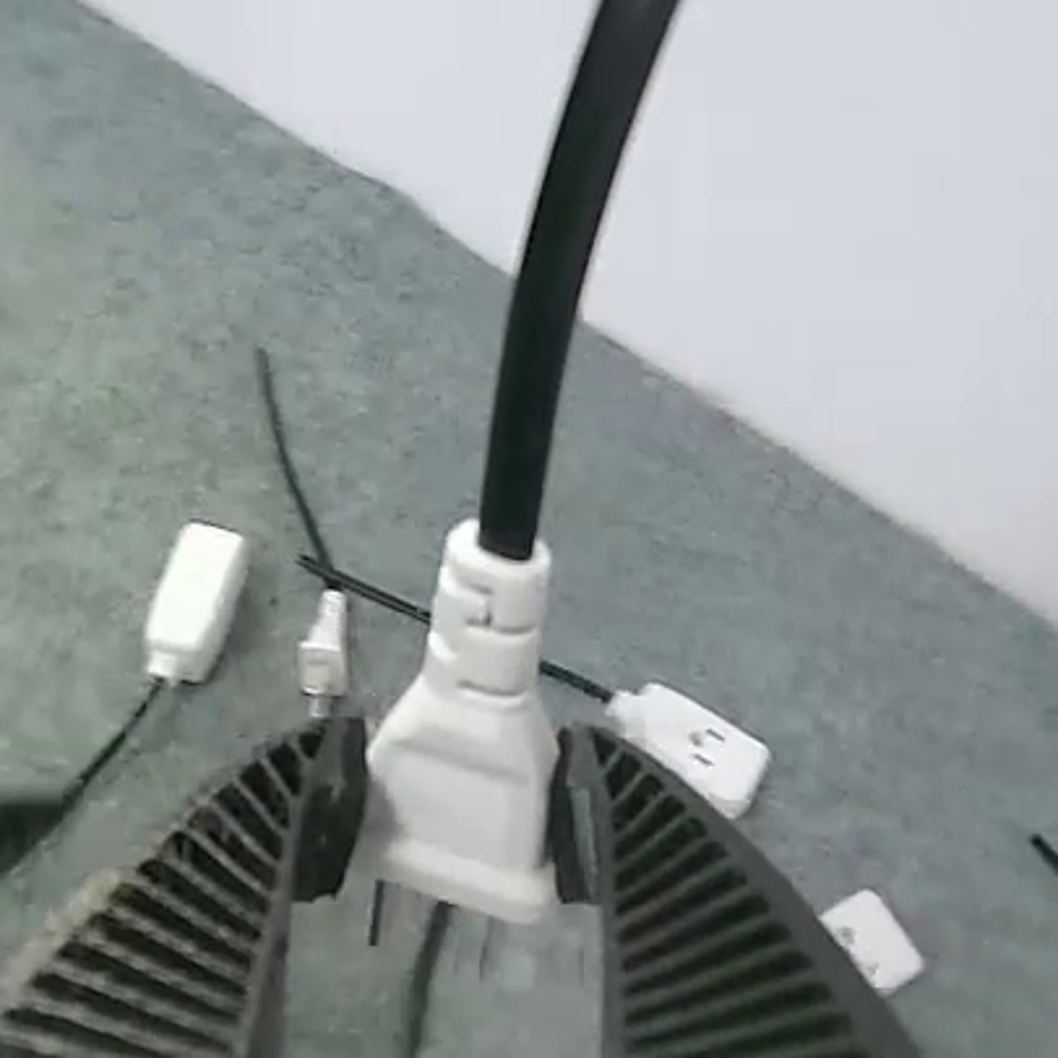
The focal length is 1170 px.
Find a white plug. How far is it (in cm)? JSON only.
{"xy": [671, 725], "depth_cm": 42.2}
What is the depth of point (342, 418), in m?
0.502
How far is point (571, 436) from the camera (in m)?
0.526
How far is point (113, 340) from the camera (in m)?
0.497
